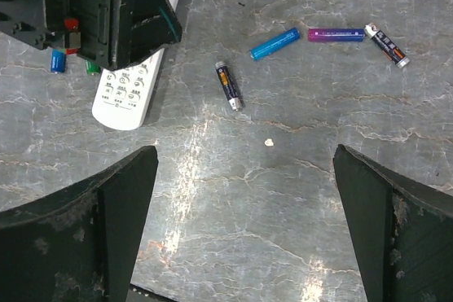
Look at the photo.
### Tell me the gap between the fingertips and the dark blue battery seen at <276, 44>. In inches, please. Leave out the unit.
5.2

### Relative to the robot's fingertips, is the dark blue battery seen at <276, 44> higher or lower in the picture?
Higher

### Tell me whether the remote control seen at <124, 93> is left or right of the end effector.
left

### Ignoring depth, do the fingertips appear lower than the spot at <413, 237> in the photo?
No

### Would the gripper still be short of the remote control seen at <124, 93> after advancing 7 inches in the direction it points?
No

